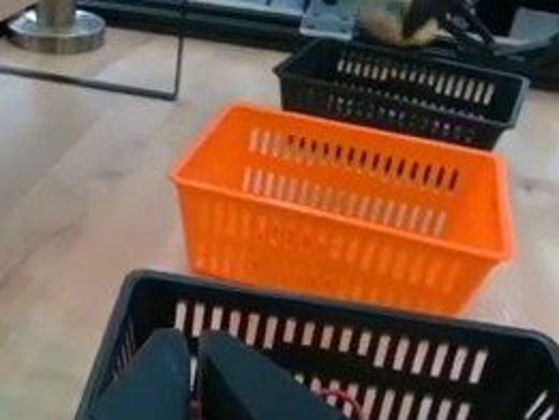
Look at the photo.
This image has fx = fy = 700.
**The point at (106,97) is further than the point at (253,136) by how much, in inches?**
5in

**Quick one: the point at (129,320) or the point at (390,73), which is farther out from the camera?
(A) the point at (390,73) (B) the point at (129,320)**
A

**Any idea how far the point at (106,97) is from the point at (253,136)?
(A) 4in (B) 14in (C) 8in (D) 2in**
C

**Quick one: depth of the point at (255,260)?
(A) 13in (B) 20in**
A

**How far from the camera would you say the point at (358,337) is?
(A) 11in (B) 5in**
A

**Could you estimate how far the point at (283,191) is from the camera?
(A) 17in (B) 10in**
A

